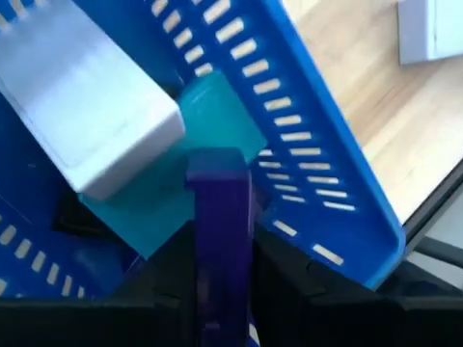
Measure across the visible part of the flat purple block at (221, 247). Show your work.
Actual size ≈ 1.4 cm
Endpoints: (195, 250), (252, 245)
Size in pixels = √((252 - 195)² + (250 - 245)²) = 57 px
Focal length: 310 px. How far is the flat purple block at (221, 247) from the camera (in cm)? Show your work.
Depth = focal length · actual size / size in pixels = 310 · 1.4 / 57 = 7.6 cm
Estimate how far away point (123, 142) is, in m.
0.08
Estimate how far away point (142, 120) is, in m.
0.08
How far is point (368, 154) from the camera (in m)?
0.18
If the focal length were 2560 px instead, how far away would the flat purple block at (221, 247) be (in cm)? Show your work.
Depth = focal length · actual size / size in pixels = 2560 · 1.4 / 57 = 62.9 cm
